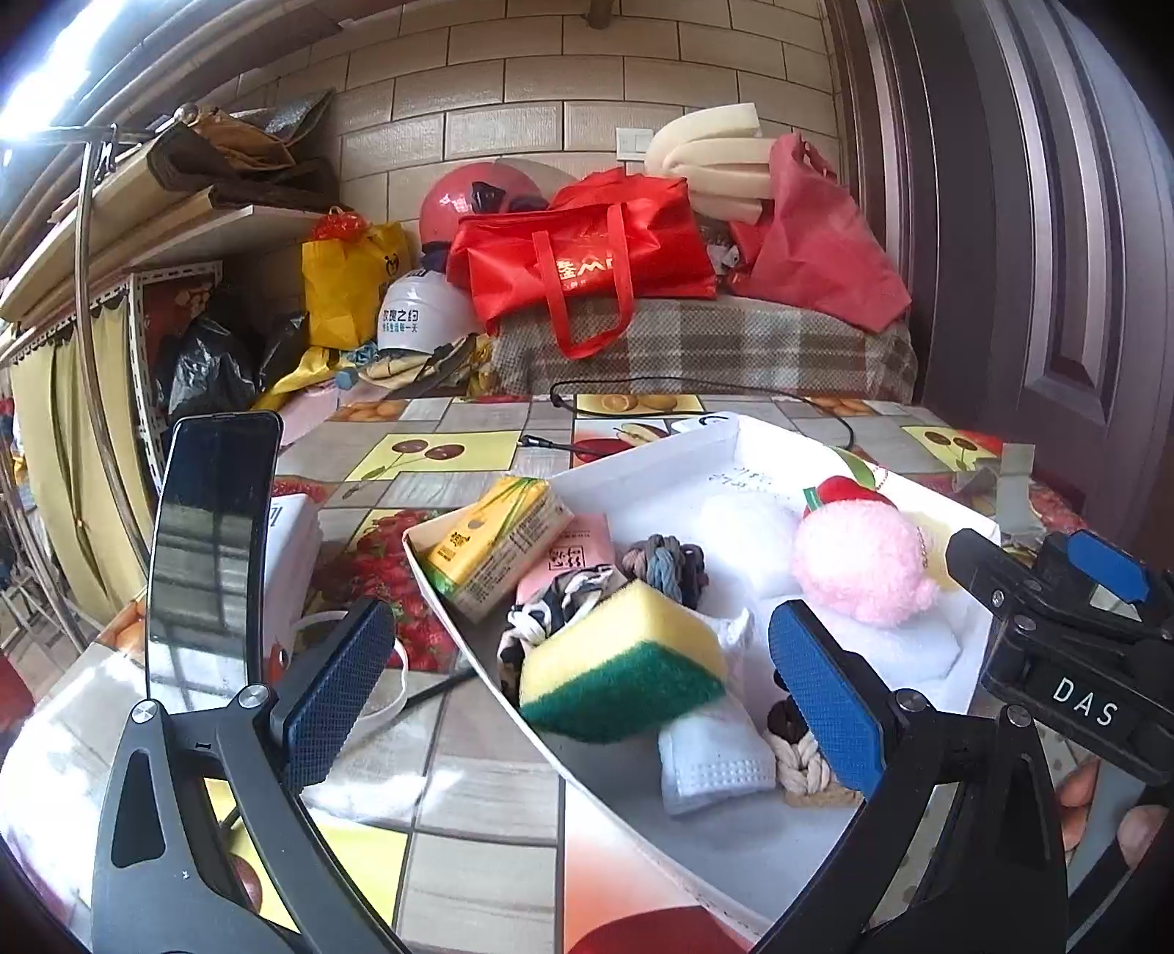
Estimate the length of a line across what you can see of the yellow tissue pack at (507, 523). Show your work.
Real size ≈ 7.0 cm
Edges: (445, 599), (543, 481)
Apparent size = √((543 − 445)² + (599 − 481)²) = 153 px
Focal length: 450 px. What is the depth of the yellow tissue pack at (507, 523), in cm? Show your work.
Distance = focal length × real size ÷ apparent size = 450 × 7.0 ÷ 153 = 20.6 cm
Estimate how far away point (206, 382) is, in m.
0.637
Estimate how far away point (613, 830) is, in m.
0.126
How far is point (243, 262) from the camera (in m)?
0.786
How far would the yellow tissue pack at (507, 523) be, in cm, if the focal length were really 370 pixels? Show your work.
Distance = focal length × real size ÷ apparent size = 370 × 7.0 ÷ 153 = 16.9 cm
